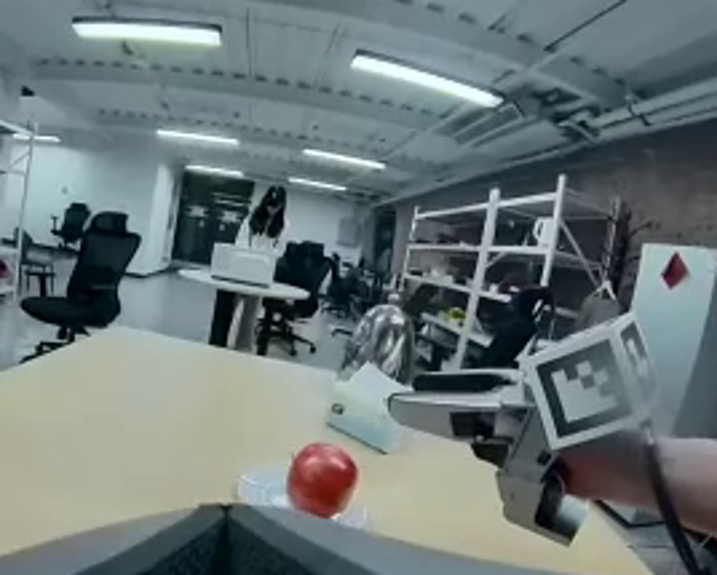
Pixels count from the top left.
Of the point at (424, 399) and the point at (193, 60), which sits deeper in the scene?
the point at (193, 60)
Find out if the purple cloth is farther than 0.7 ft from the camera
I don't see any purple cloth in this image.
Point to the apple, then give the depth in feet.
(322, 477), 1.3 ft
